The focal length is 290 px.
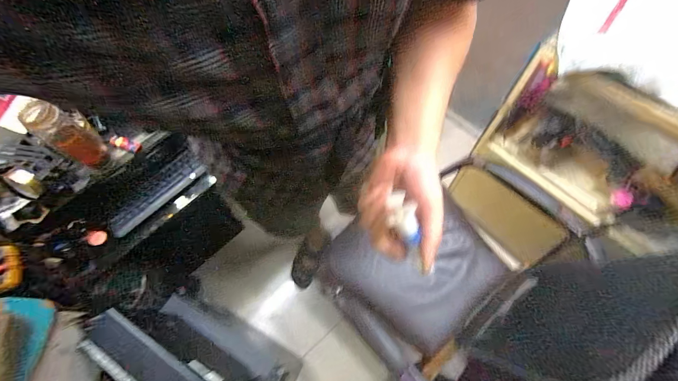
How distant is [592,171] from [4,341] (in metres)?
1.405

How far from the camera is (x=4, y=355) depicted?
1.602 ft

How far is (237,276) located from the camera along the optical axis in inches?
48.15

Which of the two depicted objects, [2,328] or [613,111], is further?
[613,111]

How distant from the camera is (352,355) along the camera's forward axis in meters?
1.206

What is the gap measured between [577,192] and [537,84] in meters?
0.349

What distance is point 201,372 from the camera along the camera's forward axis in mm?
591

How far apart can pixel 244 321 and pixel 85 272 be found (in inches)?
23.81

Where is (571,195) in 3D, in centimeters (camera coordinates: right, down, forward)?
(70.3, 1.5, 89.1)

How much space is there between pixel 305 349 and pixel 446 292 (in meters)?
0.656

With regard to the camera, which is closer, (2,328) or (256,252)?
(2,328)

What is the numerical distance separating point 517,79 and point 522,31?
137 millimetres

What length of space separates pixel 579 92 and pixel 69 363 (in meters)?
1.496

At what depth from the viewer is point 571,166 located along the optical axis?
904 millimetres

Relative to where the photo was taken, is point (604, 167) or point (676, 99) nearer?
point (676, 99)

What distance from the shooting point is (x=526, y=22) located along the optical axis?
0.837 m

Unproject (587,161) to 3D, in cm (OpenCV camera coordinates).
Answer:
(74.5, -8.6, 88.5)

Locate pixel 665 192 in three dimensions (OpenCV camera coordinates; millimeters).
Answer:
(849, 4, 766)

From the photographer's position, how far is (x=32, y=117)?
0.558 metres

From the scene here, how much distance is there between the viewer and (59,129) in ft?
2.085

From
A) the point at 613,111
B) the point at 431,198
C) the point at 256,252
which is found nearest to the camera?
the point at 431,198

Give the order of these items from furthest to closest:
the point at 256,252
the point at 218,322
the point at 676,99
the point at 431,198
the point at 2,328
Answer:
the point at 256,252
the point at 218,322
the point at 676,99
the point at 2,328
the point at 431,198

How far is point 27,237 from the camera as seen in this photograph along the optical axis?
2.038 ft
